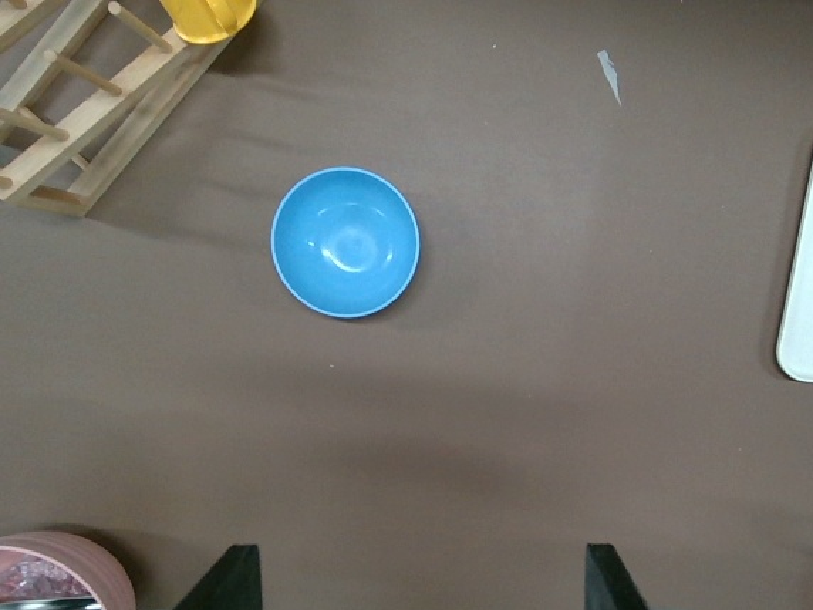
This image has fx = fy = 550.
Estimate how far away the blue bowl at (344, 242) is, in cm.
49.5
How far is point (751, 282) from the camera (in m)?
0.564
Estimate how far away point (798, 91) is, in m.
0.540
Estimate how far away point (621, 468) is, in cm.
58.8
